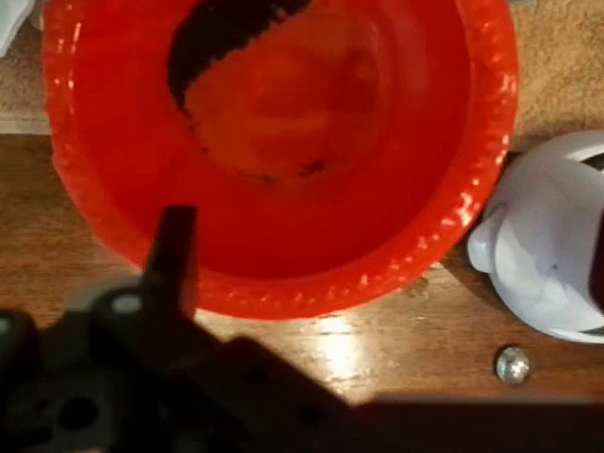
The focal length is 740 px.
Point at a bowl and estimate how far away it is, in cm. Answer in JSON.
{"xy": [279, 210], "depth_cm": 26.7}
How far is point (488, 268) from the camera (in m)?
0.303
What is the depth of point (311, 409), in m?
0.085
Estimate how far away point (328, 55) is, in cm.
27.6
